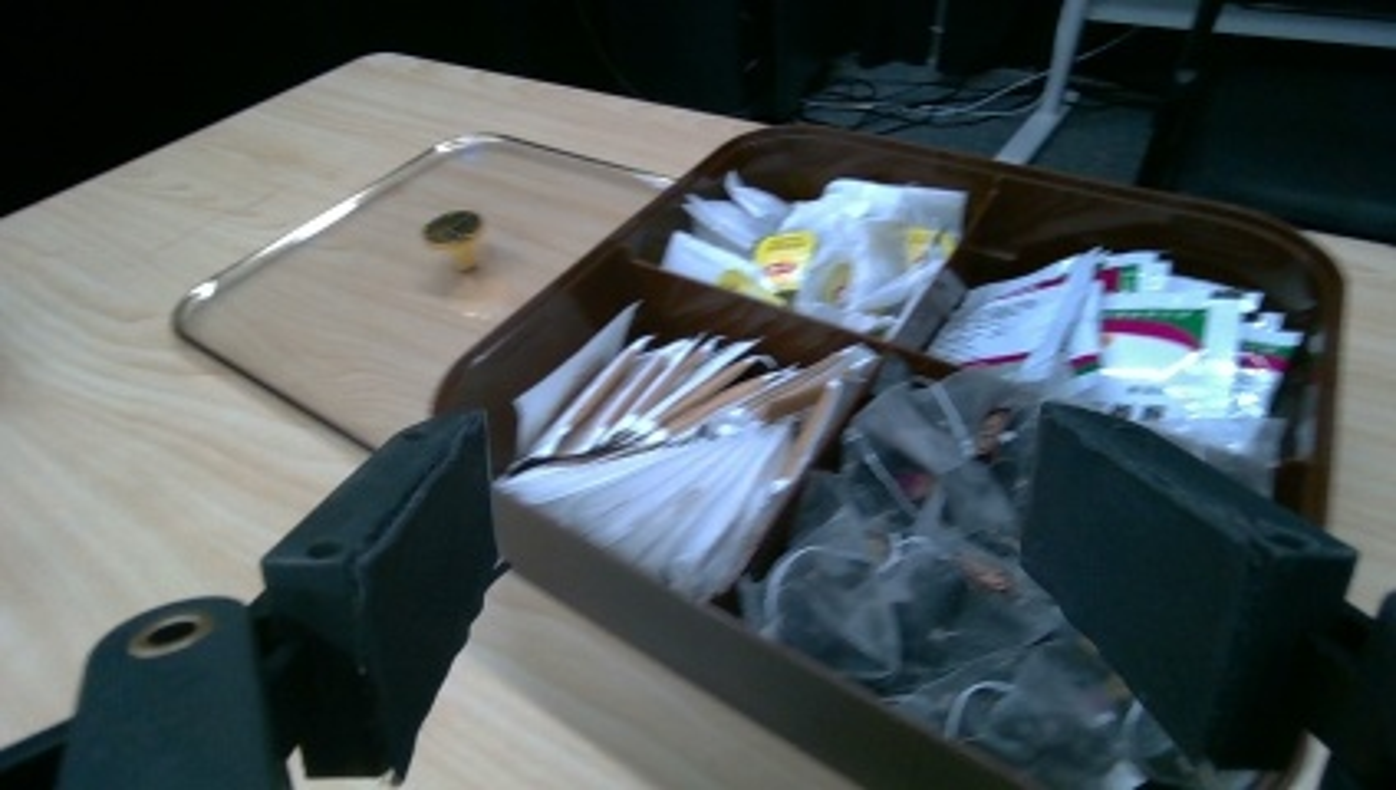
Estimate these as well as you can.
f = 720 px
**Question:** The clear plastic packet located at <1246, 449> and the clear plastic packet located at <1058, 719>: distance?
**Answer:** approximately 12.2 cm

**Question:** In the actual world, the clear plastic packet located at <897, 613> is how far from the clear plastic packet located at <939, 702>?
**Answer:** approximately 2.9 cm

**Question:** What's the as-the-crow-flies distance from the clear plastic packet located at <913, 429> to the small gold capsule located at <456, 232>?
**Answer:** approximately 27.4 cm

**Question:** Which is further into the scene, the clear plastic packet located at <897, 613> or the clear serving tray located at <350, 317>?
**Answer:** the clear serving tray

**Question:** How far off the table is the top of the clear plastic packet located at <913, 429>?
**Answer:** approximately 6.1 cm

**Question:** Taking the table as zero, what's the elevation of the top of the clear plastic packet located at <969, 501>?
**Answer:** approximately 4.5 cm

